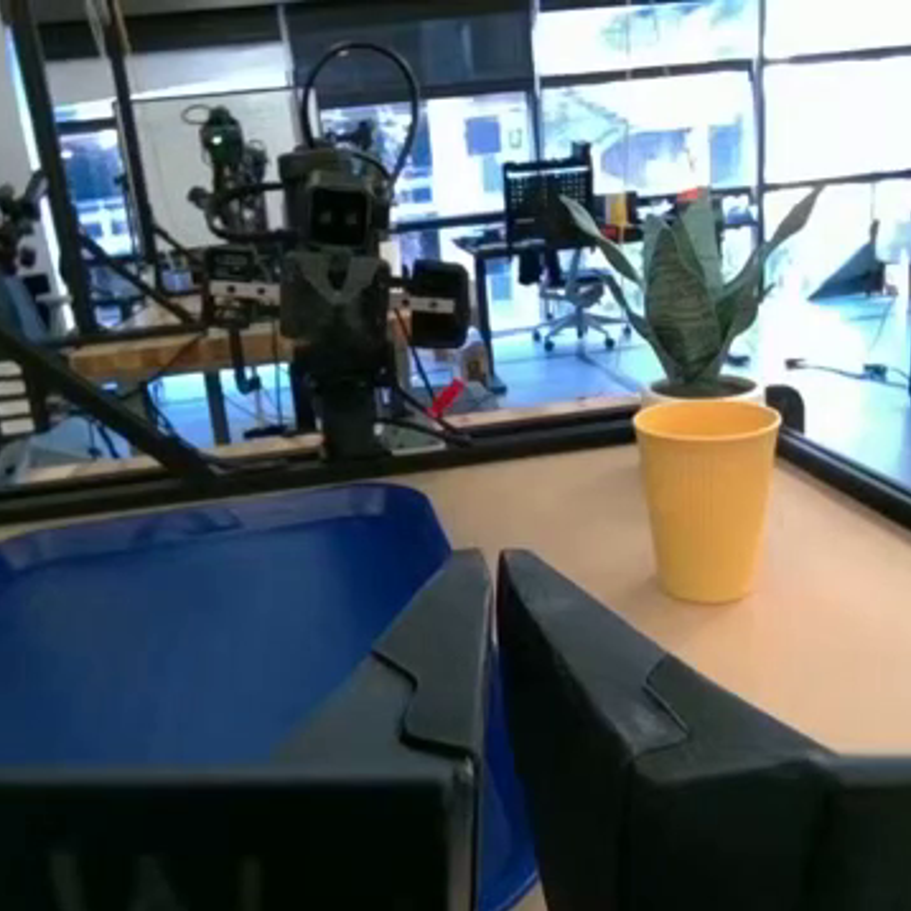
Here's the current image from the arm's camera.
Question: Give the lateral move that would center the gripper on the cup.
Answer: From here, 0.144 m to the right.

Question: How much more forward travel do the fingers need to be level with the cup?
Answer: About 0.341 m along the axis.

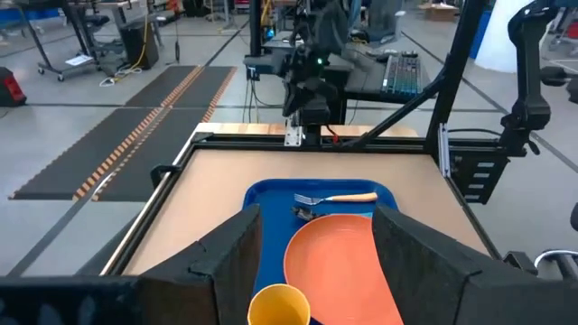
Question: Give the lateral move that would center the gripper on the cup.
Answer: From here, 0.029 m to the left.

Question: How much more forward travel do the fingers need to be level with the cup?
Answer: About 0.264 m along the axis.

